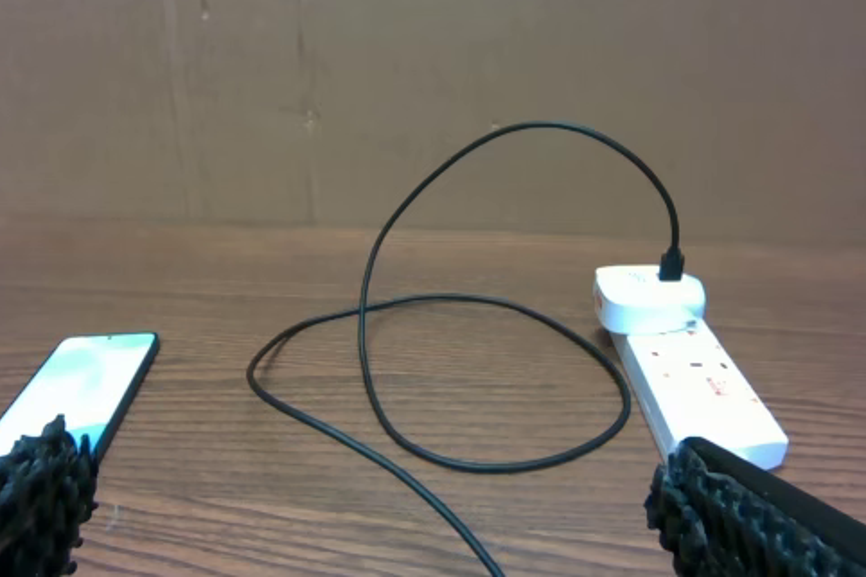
Seen from the camera, the phone lies at a depth of 38.9 cm.
The side of the gripper that the phone is on is the left.
